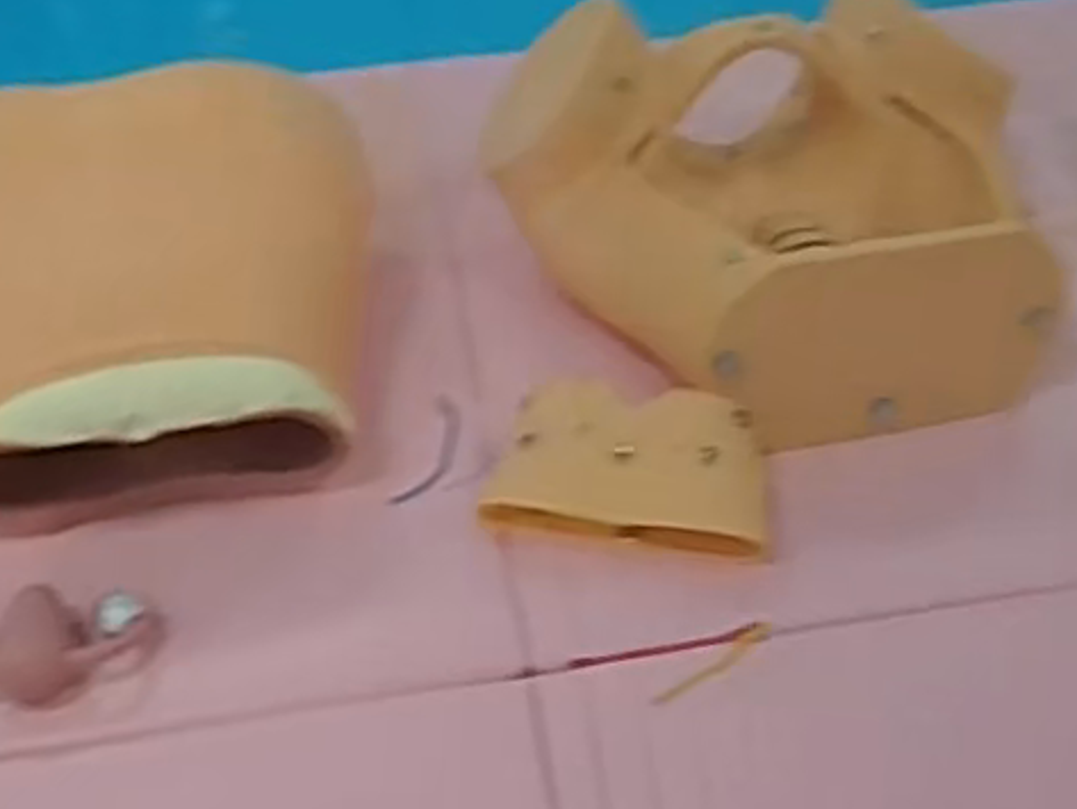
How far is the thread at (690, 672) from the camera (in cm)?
87.8
